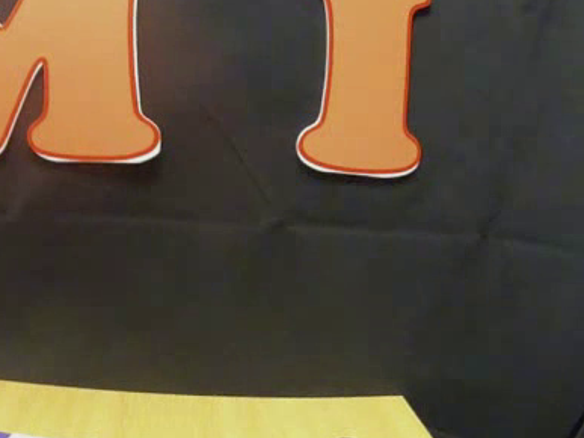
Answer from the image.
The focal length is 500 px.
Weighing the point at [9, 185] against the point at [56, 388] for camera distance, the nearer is the point at [9, 185].
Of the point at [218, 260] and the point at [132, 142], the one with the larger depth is the point at [218, 260].
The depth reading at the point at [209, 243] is 587 mm.
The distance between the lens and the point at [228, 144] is 545 mm.
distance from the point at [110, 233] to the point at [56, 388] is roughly 307 mm
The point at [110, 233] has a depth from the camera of 556 mm.
